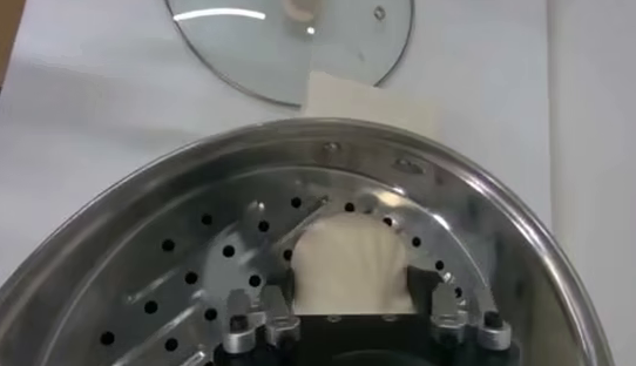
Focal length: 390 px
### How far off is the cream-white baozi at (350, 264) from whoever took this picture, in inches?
9.9 inches, roughly.

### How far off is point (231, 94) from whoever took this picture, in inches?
15.6 inches, roughly.

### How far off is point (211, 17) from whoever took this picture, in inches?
16.0 inches, roughly.

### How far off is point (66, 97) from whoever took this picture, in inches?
14.2 inches, roughly.

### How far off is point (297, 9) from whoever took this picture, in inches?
16.4 inches, roughly.

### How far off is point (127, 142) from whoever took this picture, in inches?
14.4 inches, roughly.

